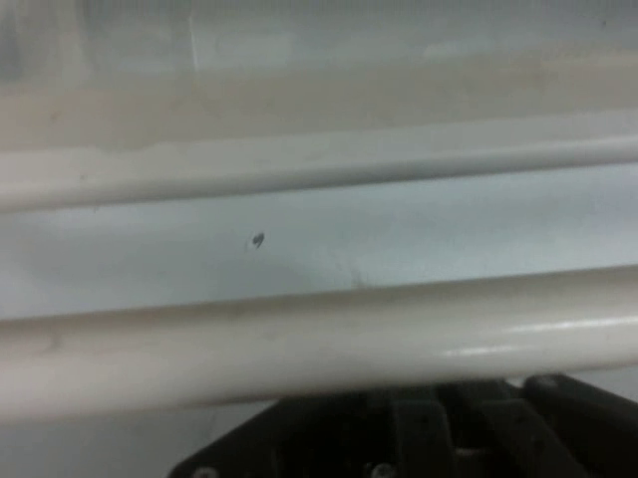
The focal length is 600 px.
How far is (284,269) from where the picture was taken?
0.863 feet

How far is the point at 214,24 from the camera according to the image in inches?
11.22

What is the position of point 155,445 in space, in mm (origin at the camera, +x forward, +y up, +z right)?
(243, -83, -66)

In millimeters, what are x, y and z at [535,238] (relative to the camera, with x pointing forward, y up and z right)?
(260, 0, 93)

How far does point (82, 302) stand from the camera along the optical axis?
0.871 feet

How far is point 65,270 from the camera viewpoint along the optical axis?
0.268 meters

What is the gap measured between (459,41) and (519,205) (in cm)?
8.4

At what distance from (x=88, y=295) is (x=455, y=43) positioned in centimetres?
20.2

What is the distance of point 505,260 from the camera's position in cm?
25.8

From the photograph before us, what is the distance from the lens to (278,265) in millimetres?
264

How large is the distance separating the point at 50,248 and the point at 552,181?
0.224 metres

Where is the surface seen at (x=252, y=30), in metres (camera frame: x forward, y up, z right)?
(0.285, 0.098, -0.031)

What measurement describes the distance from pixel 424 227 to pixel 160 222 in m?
0.117

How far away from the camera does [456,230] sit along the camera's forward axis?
26.3 centimetres

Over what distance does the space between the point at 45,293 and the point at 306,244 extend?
0.116 meters

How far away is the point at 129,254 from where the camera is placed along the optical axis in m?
0.269

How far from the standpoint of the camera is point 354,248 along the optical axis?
0.263 m

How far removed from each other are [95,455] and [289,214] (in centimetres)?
12.7
